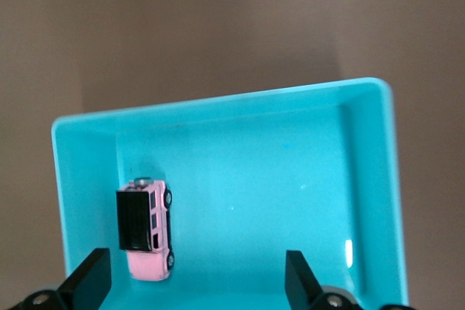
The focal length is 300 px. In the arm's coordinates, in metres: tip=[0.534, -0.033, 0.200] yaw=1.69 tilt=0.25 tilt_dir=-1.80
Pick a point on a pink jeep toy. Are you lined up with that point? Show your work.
Pink jeep toy: at (145, 200)
Where the gripper would land: (248, 192)
Gap right in the image ~ -0.107 m
Gap up in the image ~ -0.003 m
Image right, in the arm's axes = (cos(yaw), sin(yaw)) = (cos(1.69), sin(1.69)) = (-0.119, 0.993)
Image up, in the arm's axes = (-sin(yaw), cos(yaw)) = (-0.993, -0.119)
Move = gap right * image right + gap up * image up = -0.107 * (-0.119, 0.993) + (-0.003) * (-0.993, -0.119) = (0.016, -0.106) m
Goal = tip + move = (0.534, -0.033) + (0.016, -0.106) = (0.550, -0.139) m
Distance to move = sqrt(0.016**2 + (-0.106)**2) = 0.107 m
Lined up (within 0.02 m)? 0.107 >= 0.02, so no
